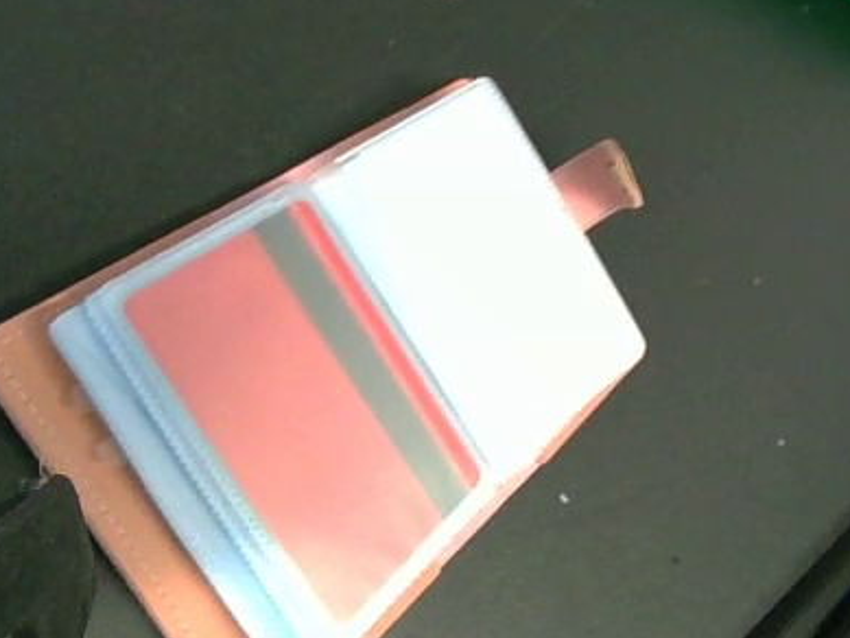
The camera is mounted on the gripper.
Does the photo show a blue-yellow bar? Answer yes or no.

No.

